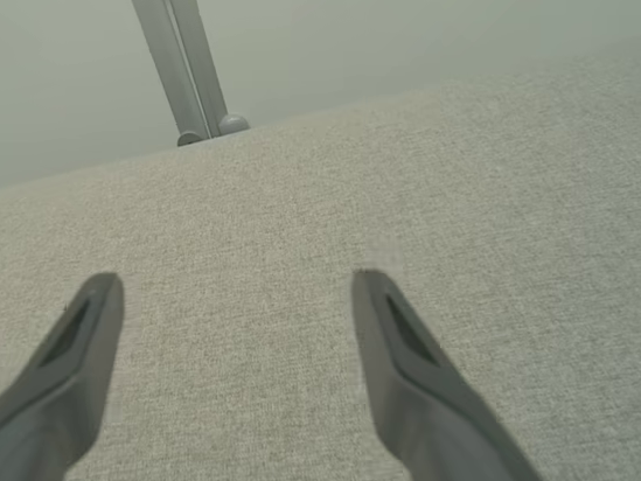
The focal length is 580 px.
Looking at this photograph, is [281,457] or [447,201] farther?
[447,201]

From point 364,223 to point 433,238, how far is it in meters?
0.035

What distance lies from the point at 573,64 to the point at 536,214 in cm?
16.7

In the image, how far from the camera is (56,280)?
300 mm

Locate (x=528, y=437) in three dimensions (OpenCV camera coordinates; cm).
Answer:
(6.7, 6.5, 20.4)

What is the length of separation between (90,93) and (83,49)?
5.1 centimetres

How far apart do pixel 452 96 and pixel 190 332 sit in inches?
9.52

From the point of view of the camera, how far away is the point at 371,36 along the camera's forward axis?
0.618 meters

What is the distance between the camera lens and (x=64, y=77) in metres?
0.599

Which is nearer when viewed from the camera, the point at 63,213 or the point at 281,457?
the point at 281,457

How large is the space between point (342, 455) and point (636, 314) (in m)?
0.125

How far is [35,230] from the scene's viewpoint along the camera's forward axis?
1.144 ft

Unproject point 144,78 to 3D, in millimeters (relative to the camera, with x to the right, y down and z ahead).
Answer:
(-195, -181, 613)

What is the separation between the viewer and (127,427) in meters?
0.220

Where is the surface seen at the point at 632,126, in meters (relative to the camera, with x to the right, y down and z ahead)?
(0.164, -0.061, 0.339)

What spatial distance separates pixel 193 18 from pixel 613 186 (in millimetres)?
440

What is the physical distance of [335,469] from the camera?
0.657 feet

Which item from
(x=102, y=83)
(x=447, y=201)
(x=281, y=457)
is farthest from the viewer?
(x=102, y=83)

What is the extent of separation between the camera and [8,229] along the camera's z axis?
356mm

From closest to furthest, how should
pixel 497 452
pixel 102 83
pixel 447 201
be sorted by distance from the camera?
pixel 497 452 → pixel 447 201 → pixel 102 83

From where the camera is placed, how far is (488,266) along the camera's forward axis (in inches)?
10.48

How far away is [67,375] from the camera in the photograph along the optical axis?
0.257 feet

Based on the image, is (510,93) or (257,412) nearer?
(257,412)
